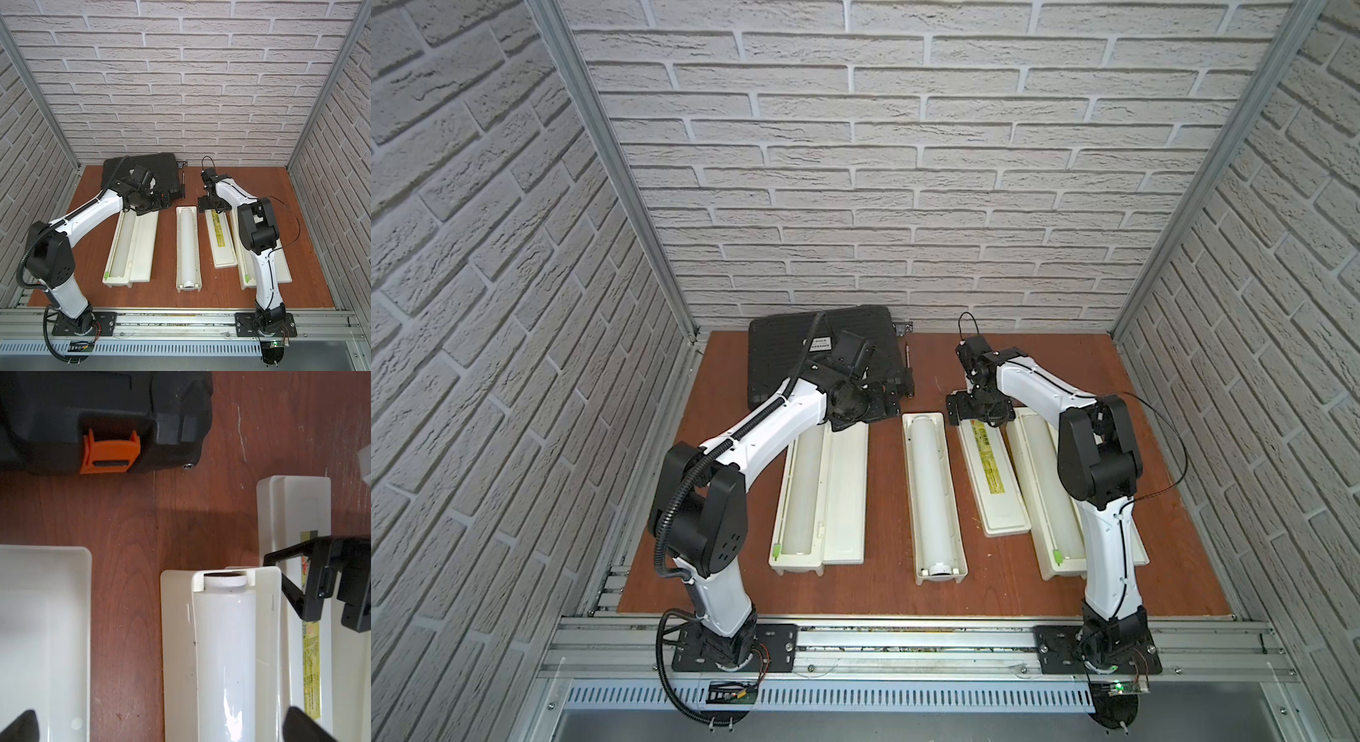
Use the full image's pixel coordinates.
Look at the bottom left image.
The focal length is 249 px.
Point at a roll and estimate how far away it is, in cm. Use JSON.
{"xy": [225, 672], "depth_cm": 19.3}
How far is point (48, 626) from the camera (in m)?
0.154
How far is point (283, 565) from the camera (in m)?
0.251
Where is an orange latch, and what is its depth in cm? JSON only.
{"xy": [112, 452], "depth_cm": 15.5}
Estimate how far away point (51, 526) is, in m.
0.198
